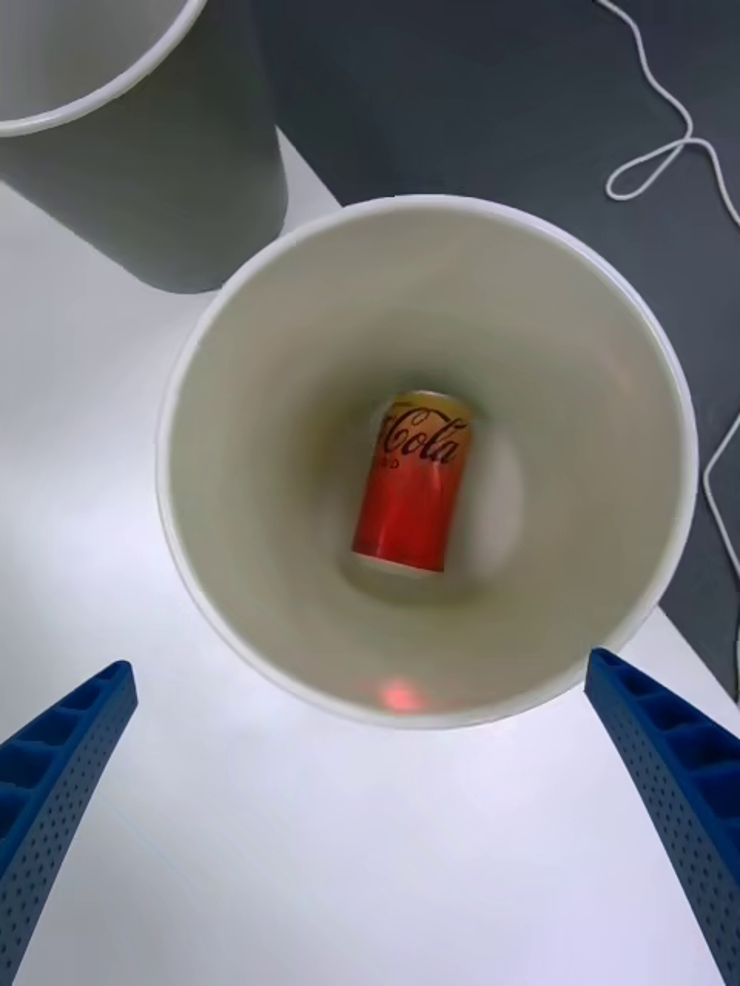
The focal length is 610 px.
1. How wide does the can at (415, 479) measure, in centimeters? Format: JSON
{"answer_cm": 6}
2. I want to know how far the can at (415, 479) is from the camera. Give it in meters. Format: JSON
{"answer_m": 0.39}
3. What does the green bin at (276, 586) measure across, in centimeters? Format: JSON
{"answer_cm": 21}
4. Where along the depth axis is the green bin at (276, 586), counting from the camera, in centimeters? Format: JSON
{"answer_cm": 31}
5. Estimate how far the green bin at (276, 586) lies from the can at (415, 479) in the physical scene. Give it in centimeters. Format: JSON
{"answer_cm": 13}
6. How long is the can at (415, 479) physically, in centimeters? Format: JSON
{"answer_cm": 12}
